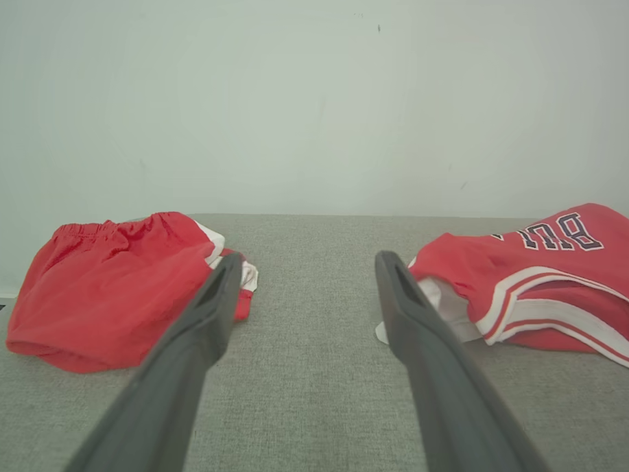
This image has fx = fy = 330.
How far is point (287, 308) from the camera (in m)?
0.284
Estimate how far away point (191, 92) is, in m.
0.538
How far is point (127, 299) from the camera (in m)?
0.229
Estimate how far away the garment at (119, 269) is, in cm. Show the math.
True size ≈ 17.9 cm
Edge pixels: (46, 361), (165, 212)
Apparent size = sqrt((165 - 46)^2 + (361 - 212)^2) = 191 px
Distance = focal length * true size / apparent size = 330 * 17.9 / 191 = 30.9 cm
